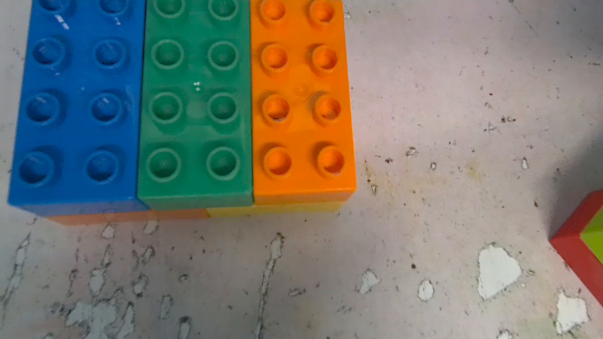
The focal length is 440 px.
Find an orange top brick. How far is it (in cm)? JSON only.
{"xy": [302, 105], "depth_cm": 14.1}
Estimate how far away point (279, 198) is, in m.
0.141
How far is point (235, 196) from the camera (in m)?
0.131
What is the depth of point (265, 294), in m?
0.159
